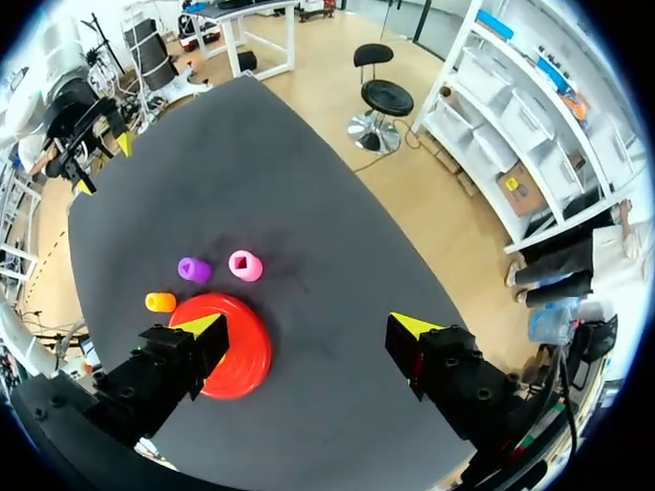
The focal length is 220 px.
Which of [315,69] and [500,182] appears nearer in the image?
[500,182]

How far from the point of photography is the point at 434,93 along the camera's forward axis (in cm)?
99.6

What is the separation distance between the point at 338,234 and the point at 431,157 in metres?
1.322

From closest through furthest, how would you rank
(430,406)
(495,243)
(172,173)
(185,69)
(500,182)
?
1. (430,406)
2. (172,173)
3. (500,182)
4. (495,243)
5. (185,69)

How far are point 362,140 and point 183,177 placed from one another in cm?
118.4

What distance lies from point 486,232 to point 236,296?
1503 millimetres

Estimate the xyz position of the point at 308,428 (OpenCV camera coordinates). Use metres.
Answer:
(-0.026, 0.297, 0.267)

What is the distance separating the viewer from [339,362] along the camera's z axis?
302mm

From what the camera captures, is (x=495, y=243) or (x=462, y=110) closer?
(x=462, y=110)

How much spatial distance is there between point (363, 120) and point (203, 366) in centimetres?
154.2

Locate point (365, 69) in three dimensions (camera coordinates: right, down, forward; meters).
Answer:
(0.366, -1.547, 1.488)

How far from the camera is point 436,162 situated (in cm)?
130.6

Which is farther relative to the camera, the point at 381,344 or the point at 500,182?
the point at 500,182

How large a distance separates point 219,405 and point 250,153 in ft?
1.501

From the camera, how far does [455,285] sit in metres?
1.105

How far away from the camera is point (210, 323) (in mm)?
82

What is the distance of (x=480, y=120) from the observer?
95.7 cm

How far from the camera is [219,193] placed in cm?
35.4

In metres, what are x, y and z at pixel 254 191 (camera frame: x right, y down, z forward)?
(-0.125, -0.093, 0.359)

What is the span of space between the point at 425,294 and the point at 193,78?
2337 millimetres

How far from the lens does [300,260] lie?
0.337 meters

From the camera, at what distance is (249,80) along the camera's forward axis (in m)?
0.432

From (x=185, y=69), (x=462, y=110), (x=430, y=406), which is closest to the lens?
(x=430, y=406)
